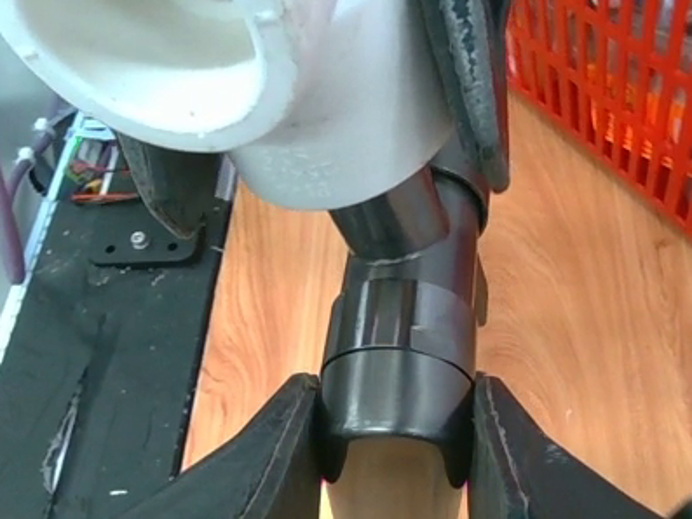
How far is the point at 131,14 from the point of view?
9.0 centimetres

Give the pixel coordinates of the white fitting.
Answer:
(185, 35)

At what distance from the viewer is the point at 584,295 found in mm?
399

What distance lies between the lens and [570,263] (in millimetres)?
412

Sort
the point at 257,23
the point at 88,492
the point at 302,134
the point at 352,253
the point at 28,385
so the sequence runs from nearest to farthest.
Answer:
the point at 257,23 → the point at 302,134 → the point at 352,253 → the point at 88,492 → the point at 28,385

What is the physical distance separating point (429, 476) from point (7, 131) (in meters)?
0.511

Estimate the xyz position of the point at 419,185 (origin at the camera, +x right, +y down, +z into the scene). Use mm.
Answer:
(12, -12, 126)

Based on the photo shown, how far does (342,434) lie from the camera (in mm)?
125

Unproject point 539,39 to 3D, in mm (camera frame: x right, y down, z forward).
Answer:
(106, -120, 409)

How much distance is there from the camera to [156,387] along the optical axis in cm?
41.2

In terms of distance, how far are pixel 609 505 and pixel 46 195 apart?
1.618 ft

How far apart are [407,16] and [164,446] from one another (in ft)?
1.109

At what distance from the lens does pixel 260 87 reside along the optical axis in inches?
3.28

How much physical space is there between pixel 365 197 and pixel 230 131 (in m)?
0.029

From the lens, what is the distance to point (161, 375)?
16.40 inches

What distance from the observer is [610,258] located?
0.409 meters

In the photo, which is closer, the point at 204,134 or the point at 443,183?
the point at 204,134

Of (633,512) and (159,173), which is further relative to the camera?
(159,173)
